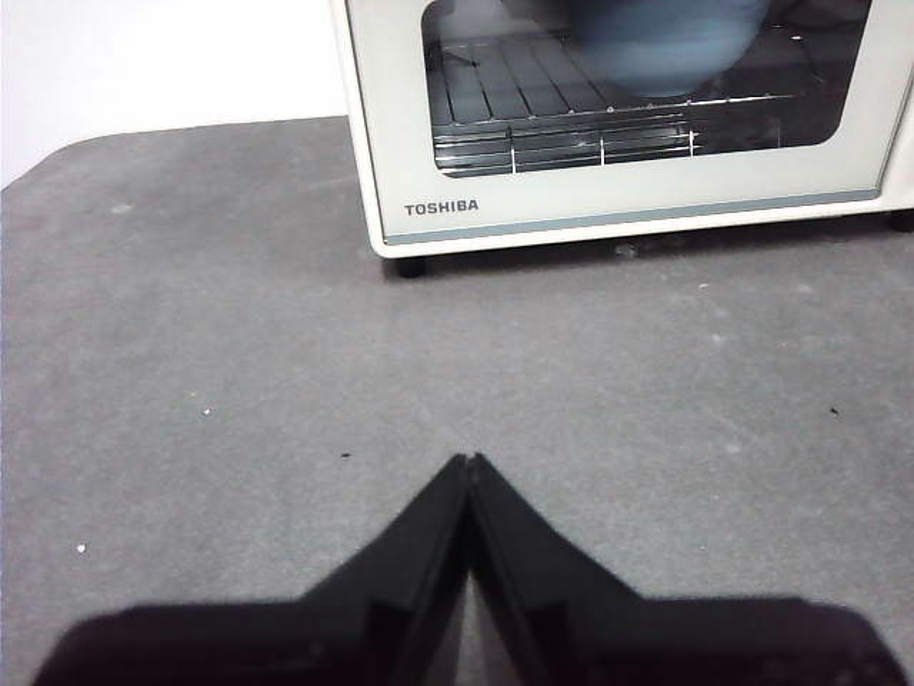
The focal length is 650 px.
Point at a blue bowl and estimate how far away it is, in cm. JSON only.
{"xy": [663, 42], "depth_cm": 32.7}
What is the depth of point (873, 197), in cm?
38.2
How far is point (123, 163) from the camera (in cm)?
61.7
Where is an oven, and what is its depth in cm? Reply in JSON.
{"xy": [629, 116], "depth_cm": 34.8}
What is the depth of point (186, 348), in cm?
36.4
